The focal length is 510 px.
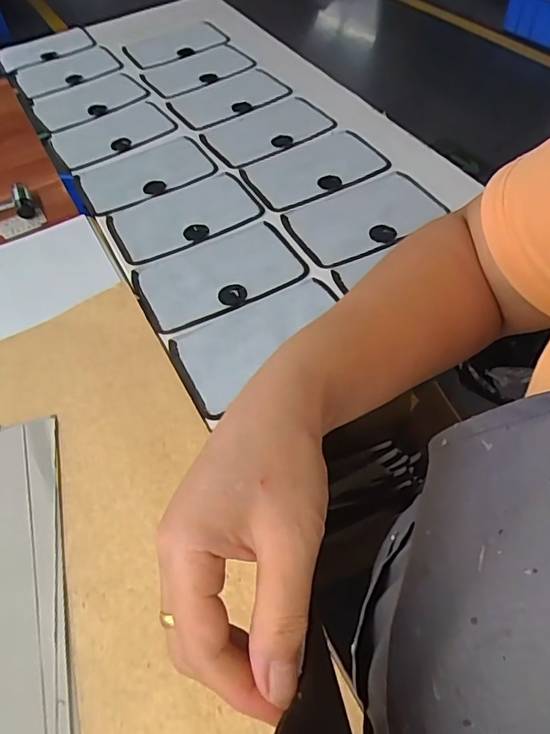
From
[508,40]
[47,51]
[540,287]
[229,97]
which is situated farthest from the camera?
[508,40]

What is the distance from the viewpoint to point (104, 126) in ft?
3.104

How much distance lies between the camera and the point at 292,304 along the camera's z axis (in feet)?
2.150

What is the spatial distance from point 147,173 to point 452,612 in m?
0.839

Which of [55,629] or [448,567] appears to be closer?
[448,567]

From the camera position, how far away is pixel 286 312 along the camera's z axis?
0.648 meters

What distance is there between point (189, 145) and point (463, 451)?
0.837 metres

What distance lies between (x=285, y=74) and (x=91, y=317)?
668 millimetres

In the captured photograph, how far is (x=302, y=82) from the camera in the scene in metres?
0.965

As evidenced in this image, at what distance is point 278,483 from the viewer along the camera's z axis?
0.605 feet

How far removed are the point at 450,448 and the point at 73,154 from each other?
90.7cm

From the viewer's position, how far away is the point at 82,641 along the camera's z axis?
1.469ft

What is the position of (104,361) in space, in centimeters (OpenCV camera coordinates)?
(-21.1, -0.7, 63.0)

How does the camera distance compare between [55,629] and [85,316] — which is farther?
[85,316]

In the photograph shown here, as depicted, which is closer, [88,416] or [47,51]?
[88,416]

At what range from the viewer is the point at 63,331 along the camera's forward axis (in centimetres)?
66.3

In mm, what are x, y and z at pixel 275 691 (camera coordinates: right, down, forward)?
(0, 111, 174)

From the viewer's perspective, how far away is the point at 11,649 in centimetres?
44.8

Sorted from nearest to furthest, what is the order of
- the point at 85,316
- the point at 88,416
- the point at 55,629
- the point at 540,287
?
the point at 540,287
the point at 55,629
the point at 88,416
the point at 85,316

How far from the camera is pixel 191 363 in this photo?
608 millimetres

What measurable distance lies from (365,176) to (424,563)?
695 millimetres

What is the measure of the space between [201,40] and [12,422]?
0.990 metres

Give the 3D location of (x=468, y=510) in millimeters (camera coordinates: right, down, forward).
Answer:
(73, 54, 191)
